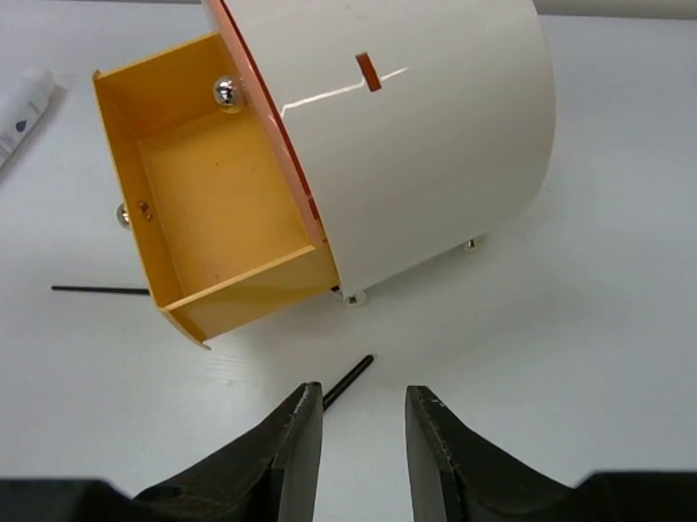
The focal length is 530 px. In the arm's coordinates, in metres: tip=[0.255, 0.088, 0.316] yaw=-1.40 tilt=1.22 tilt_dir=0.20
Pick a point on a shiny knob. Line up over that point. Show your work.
Shiny knob: at (226, 91)
Going straight down, the gripper lands at: (400, 482)
Offset right in the picture ~ -0.095 m
Offset up in the picture ~ 0.220 m
Picture right, in the arm's axes = (cos(yaw), sin(yaw)) = (cos(-1.40), sin(-1.40)) = (0.170, -0.985)
Picture up, in the arm's axes = (-sin(yaw), cos(yaw)) = (0.985, 0.170)
Move = offset right * picture right + offset up * picture up = -0.095 * (0.170, -0.985) + 0.220 * (0.985, 0.170) = (0.201, 0.131) m
Target = tip + move = (0.255, 0.088) + (0.201, 0.131) = (0.456, 0.219) m
Length of the move = sqrt(0.201**2 + 0.131**2) = 0.240 m
Lined up to begin with (within 0.02 m)? 0.240 >= 0.02, so no
